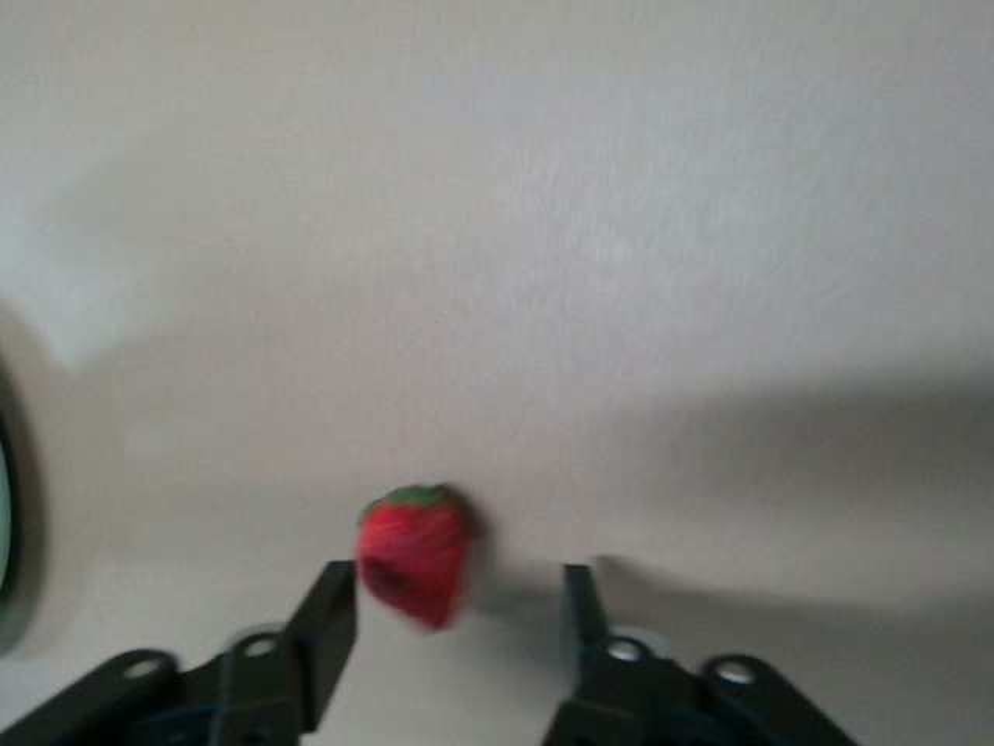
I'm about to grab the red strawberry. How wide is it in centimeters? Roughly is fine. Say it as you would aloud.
three centimetres
